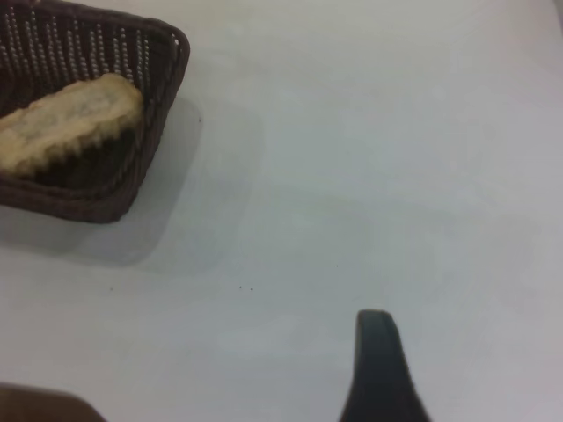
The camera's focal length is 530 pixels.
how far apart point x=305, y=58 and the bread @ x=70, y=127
That's roughly 0.272 metres.
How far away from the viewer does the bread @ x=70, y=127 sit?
Roughly 0.455 metres.
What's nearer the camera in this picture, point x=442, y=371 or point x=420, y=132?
That would be point x=442, y=371.
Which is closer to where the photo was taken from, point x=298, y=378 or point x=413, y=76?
Pretty sure it's point x=298, y=378.
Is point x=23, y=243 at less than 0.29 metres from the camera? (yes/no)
no
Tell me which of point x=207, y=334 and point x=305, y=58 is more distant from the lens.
My answer is point x=305, y=58.
